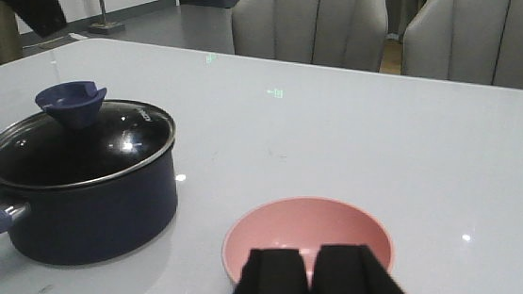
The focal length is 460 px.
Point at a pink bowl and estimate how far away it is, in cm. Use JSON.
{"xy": [296, 222], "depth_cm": 42.7}
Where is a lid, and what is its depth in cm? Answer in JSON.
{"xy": [44, 154], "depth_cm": 42.4}
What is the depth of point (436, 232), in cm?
47.9
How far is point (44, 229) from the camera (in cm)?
40.6
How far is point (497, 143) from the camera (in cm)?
65.9
